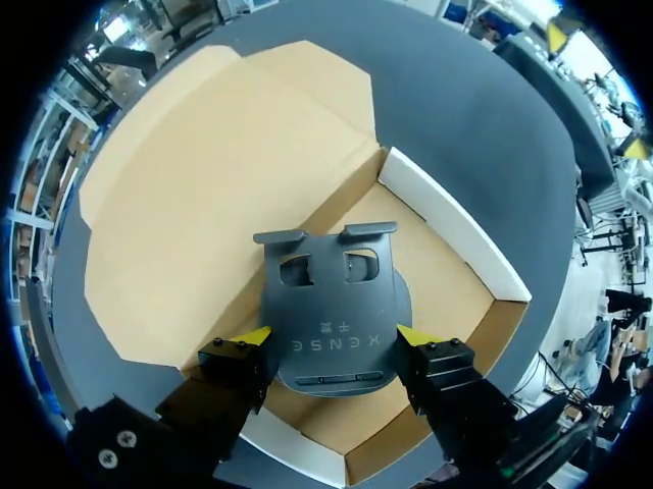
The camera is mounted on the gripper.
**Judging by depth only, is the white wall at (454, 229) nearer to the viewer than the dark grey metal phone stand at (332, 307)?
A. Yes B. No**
B. No

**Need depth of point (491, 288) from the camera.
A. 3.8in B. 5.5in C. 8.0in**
B. 5.5in

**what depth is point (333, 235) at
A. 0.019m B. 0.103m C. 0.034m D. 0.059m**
B. 0.103m

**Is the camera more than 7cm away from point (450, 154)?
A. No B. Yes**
B. Yes

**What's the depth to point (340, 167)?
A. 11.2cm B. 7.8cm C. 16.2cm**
A. 11.2cm

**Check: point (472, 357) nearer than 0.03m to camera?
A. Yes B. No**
B. No

